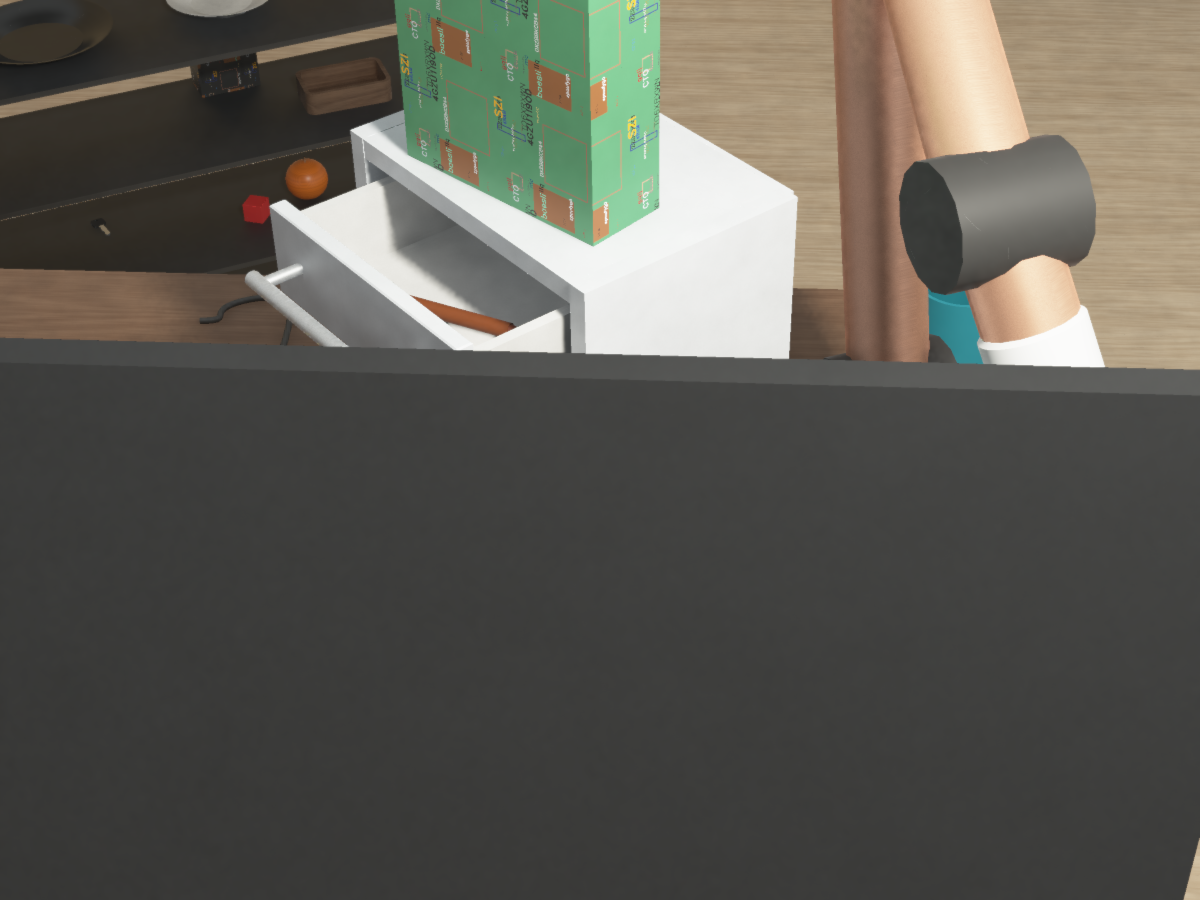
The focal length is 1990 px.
Give an estimate of the distance between the spot at <516, 329> and the spot at <989, 777>. I need it in meters. Roughly is fine. Answer: Around 0.38m.
depth of the spot at <371, 235>
I need it in meters. Roughly is fine. Answer: Somewhere near 1.34m.
Given 0.6m, is the spot at <105, 548> nearer the camera than that? Write 1 for yes and 0 for no. Answer: 0
So how far away from us is the spot at <789, 308> in this picture (meters)? Roughly is fine. Answer: Depth: 1.30m.
the spot at <553, 45> further than 0.7m from cam
Write 1 for yes and 0 for no. Answer: 1
Work out how far the spot at <516, 329> is from the camera's viewpoint. I need it in meters. Roughly is fine. Answer: Around 1.19m.
How far from the spot at <105, 548> is the spot at <789, 308> (meters)? Roughly is fine. Answer: They're about 0.50m apart.
Check: the spot at <967, 322> nearer than 1m to camera? Write 1 for yes and 0 for no. Answer: 0
